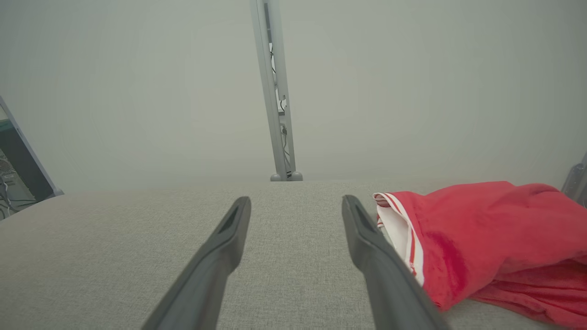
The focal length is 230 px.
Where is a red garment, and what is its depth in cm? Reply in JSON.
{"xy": [496, 233], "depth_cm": 19.4}
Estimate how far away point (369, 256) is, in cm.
8.0
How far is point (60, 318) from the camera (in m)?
0.234
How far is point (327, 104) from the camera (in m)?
0.669
